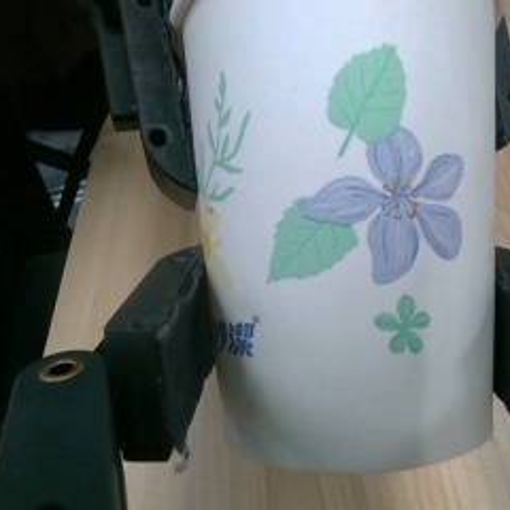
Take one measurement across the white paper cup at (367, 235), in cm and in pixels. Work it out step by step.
True span ≈ 5.0 cm
Edge pixels: (202, 235), (491, 235)
Apparent span = 491 - 202 = 289 px
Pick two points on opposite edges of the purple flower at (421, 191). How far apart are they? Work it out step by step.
True span ≈ 1.9 cm
Edge pixels: (368, 239), (460, 157)
Apparent span = √((460 - 368)² + (239 - 157)²) = 123 px
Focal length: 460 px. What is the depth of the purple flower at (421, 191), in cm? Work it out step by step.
Distance from the camera = focal length · true span / apparent span = 460 · 1.9 / 123 = 7.1 cm
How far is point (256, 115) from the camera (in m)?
0.071
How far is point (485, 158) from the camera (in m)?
0.076
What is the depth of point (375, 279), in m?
0.071
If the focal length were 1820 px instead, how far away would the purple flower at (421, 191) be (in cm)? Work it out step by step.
Distance from the camera = focal length · true span / apparent span = 1820 · 1.9 / 123 = 28.1 cm
